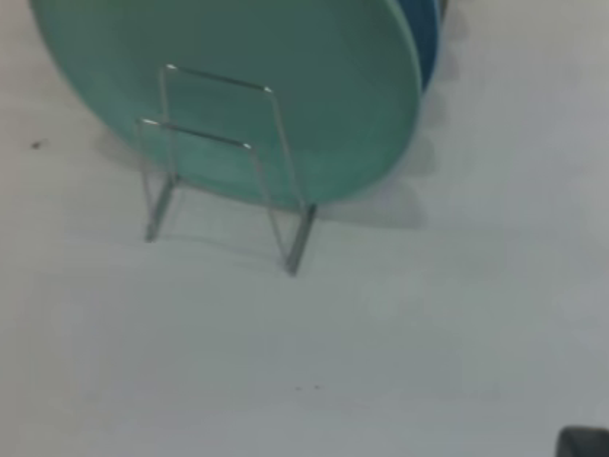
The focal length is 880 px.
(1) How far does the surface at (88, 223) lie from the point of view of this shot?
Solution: 0.517 m
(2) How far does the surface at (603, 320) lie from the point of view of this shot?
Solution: 0.466 m
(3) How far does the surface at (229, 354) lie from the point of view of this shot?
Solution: 0.465 m
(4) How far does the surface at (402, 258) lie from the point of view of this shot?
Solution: 0.493 m
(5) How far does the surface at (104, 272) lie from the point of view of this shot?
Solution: 0.497 m
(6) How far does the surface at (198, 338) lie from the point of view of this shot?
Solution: 0.471 m
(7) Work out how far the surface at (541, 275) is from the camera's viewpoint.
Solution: 0.483 m
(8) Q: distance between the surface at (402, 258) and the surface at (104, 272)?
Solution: 0.167 m
